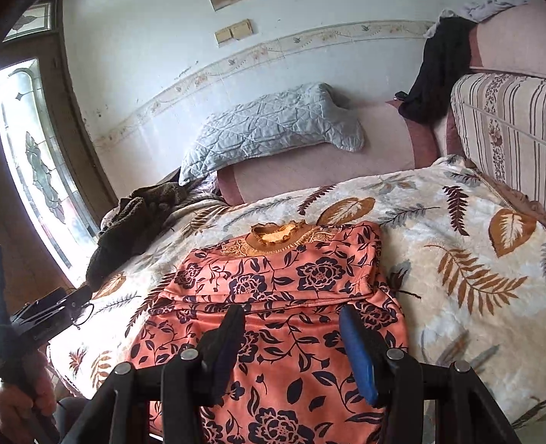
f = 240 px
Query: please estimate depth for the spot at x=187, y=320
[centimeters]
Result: Approximately 38.3 cm.
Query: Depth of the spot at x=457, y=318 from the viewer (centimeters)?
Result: Approximately 21.2 cm.
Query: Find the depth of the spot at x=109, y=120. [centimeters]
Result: Approximately 109.6 cm.
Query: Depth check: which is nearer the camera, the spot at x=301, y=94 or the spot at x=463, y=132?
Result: The spot at x=463, y=132.
